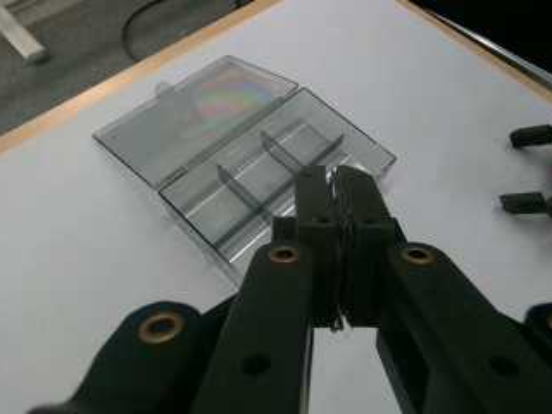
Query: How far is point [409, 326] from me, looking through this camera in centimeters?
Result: Roughly 6.5 centimeters from the viewpoint.
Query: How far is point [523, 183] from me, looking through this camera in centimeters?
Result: Roughly 39.7 centimeters from the viewpoint.
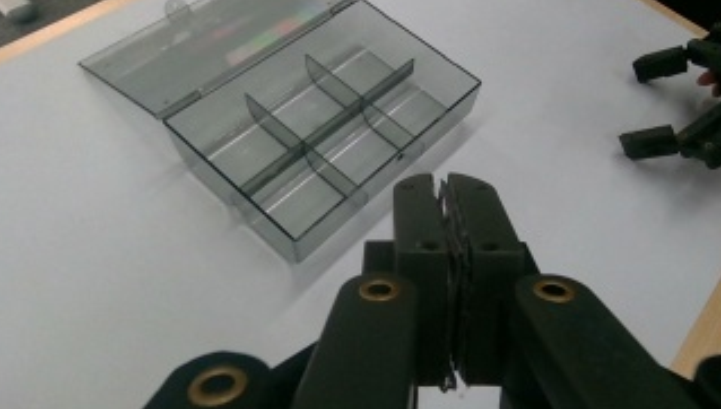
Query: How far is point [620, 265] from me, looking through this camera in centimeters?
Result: Roughly 33.3 centimeters from the viewpoint.
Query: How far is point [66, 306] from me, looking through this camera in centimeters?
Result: Roughly 30.5 centimeters from the viewpoint.
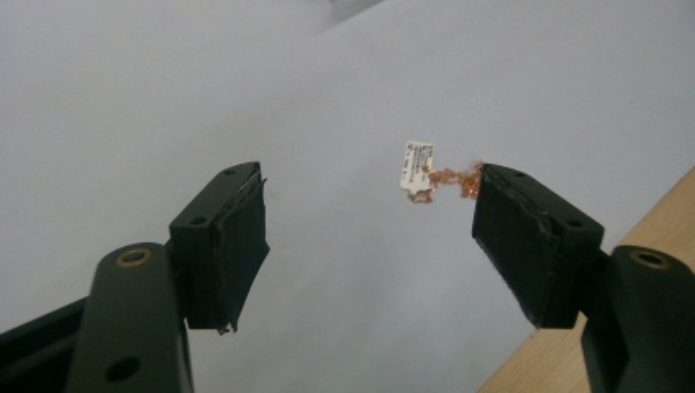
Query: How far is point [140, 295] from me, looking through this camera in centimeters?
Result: Roughly 6.2 centimeters from the viewpoint.
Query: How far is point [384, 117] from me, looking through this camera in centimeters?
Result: Roughly 20.7 centimeters from the viewpoint.
